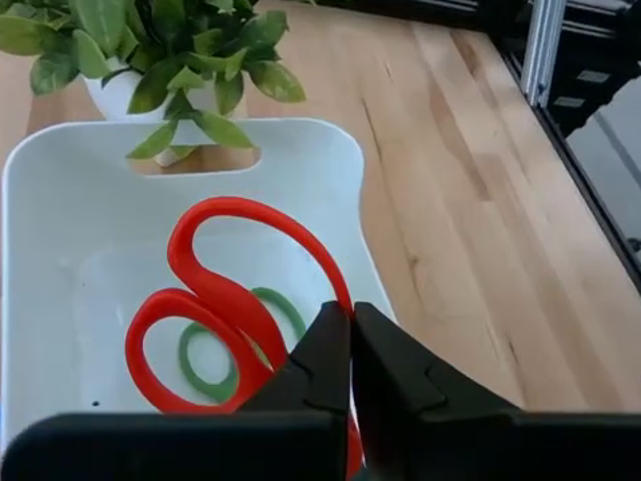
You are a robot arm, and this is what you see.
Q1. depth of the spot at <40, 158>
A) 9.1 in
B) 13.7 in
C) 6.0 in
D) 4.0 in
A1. C

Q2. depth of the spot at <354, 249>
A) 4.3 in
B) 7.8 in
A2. B

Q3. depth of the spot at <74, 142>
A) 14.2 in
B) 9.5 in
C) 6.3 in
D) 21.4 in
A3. C

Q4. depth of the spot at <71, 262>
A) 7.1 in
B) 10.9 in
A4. A

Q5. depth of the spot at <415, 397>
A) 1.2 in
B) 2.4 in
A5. B

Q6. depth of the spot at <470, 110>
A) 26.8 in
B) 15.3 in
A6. B

